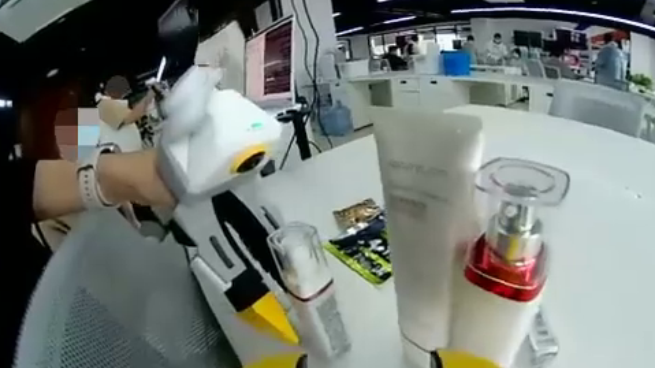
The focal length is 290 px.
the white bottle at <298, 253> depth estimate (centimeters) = 16.7
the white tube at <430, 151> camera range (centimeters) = 12.1
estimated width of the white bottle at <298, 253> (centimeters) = 3.0
